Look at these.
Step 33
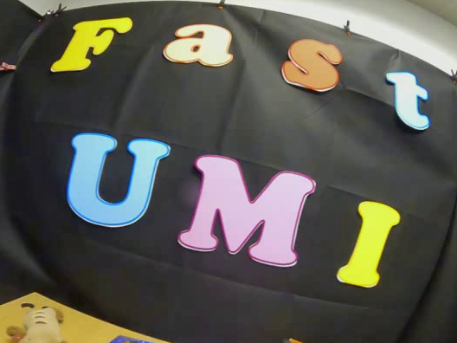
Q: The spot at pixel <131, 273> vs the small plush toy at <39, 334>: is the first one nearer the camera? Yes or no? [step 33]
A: no
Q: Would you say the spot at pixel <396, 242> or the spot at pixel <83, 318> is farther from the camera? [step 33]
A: the spot at pixel <396, 242>
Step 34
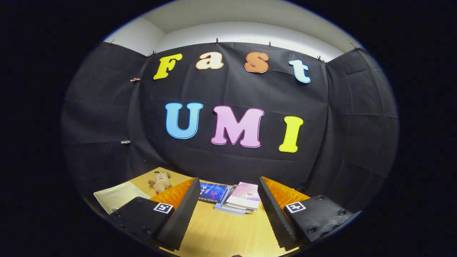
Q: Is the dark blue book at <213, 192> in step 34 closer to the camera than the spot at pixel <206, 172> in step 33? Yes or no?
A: yes
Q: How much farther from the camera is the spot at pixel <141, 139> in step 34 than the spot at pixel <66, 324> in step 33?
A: 13.8 in
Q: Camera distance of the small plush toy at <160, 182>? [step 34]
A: 22.8 in
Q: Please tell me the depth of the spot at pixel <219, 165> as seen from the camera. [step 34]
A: 33.5 in
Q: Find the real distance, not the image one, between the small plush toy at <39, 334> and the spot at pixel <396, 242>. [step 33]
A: 42.6 in
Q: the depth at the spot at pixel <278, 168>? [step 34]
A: 32.0 in
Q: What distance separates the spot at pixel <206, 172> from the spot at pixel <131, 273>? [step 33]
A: 16.6 in
